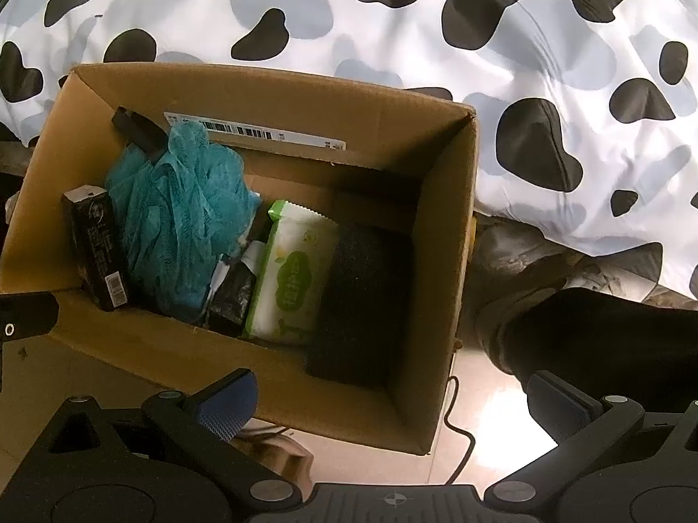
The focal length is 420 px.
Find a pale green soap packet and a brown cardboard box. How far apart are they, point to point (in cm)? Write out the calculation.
Pale green soap packet: at (303, 237), depth ≈ 28.4 cm
Brown cardboard box: at (404, 172), depth ≈ 25.9 cm
Difference in the image plane ≈ 8.0 cm
Depth difference = 28.4 - 25.9 = 2.5 cm
Total distance = √(difference in the image plane² + depth difference²) = √(8.0² + 2.5²) = 8.4 cm
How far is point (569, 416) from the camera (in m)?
0.099
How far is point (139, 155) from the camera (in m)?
0.217
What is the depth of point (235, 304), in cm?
28.0
